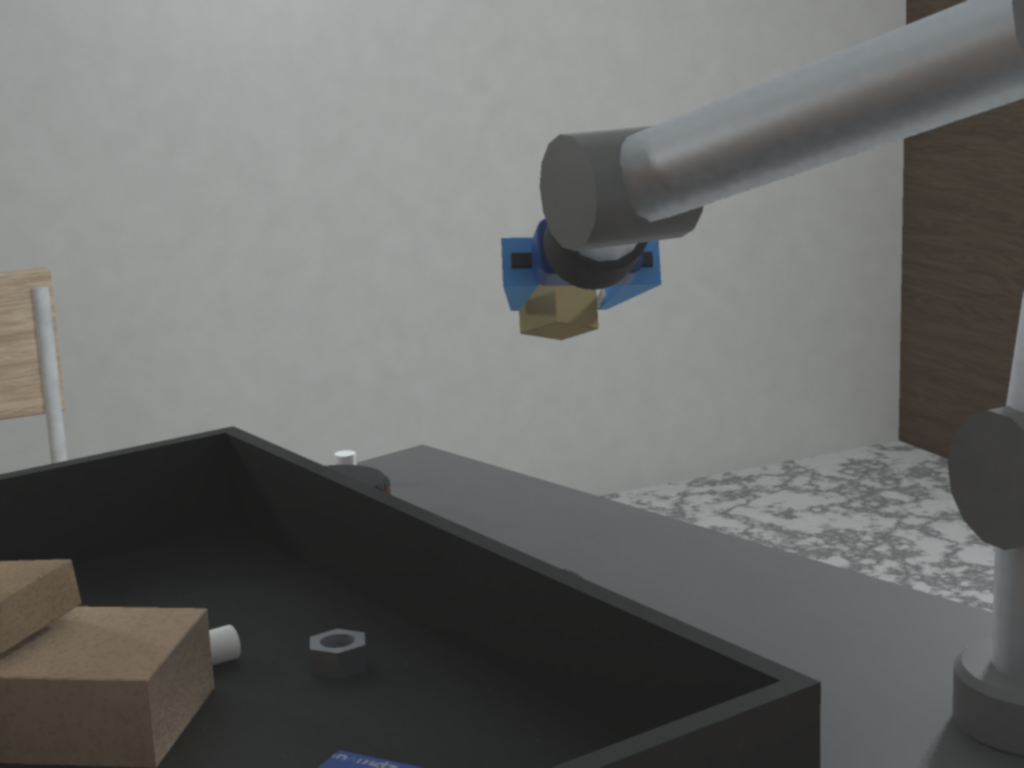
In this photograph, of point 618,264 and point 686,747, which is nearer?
point 686,747

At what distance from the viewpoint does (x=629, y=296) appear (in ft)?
4.04

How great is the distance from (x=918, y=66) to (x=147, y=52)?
2921 millimetres

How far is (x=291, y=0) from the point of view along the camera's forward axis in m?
3.62

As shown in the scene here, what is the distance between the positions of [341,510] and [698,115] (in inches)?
13.96

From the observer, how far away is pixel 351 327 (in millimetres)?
3838

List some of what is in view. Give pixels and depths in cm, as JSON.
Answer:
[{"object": "cube", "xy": [559, 312], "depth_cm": 126.2}]

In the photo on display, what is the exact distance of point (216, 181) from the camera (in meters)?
3.63

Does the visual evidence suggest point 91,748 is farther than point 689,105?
No

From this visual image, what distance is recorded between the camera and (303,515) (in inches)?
44.82

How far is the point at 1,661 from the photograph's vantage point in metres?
0.88

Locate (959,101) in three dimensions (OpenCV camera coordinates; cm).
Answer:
(21.9, -13.8, 81.3)

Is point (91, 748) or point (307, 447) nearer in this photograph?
point (91, 748)

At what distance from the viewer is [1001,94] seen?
800mm

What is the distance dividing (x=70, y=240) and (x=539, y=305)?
2460 millimetres

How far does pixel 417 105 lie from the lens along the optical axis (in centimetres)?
379.5

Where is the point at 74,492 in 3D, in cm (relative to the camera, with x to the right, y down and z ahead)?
(-30.6, 7.6, 115.9)

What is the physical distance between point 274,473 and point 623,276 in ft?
0.92
